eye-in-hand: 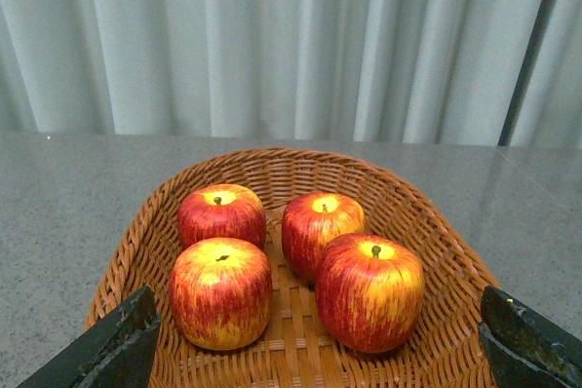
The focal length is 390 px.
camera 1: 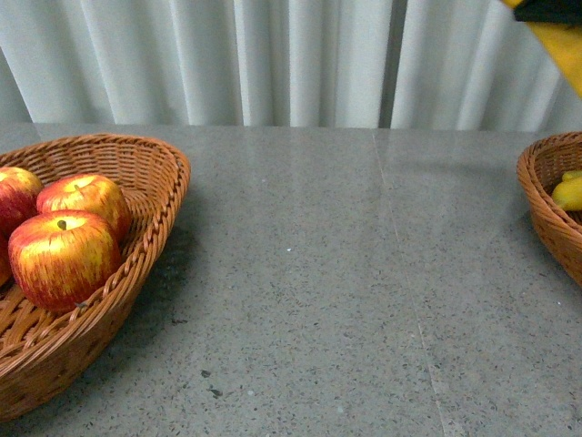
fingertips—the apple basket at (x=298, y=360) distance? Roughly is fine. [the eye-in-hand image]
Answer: approx. 17 cm
